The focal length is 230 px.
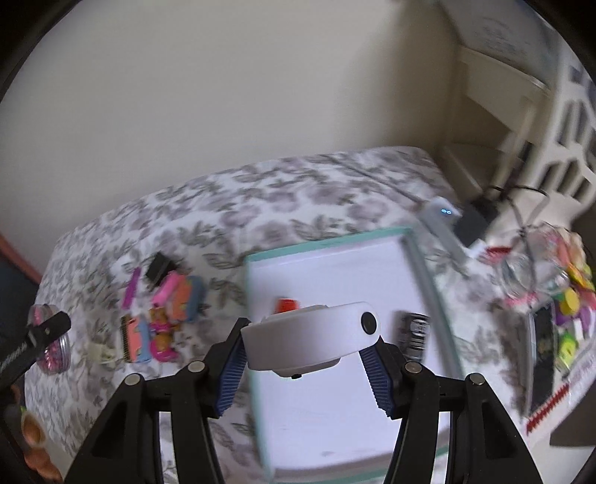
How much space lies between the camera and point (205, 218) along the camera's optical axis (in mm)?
391

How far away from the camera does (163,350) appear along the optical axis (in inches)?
9.63

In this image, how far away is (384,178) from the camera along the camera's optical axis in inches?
15.34

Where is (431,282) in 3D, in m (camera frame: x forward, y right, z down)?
(0.255, 0.162, 0.026)

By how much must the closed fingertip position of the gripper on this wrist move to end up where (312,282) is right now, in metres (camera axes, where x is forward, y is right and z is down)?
(0.172, 0.013, -0.010)

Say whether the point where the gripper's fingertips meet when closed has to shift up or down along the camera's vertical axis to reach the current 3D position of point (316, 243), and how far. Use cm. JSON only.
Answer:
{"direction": "up", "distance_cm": 6.1}

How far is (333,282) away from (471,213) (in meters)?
0.21

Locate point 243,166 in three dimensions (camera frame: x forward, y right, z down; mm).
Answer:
(463, -129, -211)

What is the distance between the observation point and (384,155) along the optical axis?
430mm

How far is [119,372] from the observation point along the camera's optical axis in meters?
0.26

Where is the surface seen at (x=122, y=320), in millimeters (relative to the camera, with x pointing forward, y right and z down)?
(290, -303, 98)

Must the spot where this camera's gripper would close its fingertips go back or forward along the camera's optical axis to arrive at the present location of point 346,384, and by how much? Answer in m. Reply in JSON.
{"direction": "forward", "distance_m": 0.100}

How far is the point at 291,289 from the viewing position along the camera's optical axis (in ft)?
0.98

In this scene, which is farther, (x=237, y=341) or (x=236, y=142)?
(x=236, y=142)

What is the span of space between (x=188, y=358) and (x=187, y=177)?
41.2 cm

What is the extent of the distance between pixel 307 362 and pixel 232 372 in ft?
0.10

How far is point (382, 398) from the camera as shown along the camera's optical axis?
73mm

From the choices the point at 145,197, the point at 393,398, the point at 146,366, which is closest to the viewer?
the point at 393,398

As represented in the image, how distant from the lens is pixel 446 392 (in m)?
0.06

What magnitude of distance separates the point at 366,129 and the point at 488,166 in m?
0.35

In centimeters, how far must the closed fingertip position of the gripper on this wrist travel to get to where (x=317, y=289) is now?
16.7

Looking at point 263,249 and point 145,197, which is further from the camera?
point 145,197

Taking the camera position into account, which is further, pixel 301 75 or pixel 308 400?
pixel 301 75

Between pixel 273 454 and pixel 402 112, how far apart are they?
0.64 metres

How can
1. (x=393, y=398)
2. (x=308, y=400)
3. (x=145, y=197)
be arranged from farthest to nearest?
(x=145, y=197), (x=308, y=400), (x=393, y=398)

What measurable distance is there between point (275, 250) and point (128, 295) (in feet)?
0.94

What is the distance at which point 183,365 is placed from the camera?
0.26 meters
